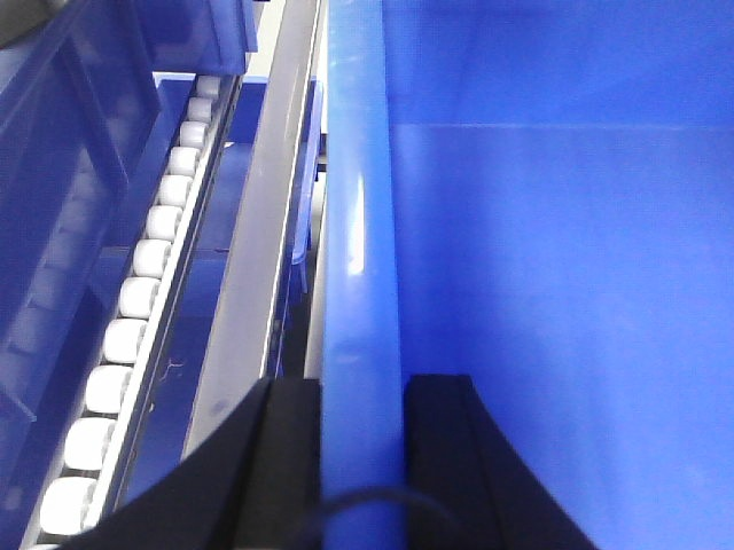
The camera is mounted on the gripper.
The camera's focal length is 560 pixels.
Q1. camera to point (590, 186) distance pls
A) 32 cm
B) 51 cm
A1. A

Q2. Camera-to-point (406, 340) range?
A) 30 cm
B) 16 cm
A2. A

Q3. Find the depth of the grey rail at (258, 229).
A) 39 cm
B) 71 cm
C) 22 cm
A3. A

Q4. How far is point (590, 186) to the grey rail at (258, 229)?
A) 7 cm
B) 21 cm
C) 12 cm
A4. B

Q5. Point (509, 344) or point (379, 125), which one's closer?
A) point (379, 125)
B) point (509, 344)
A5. A

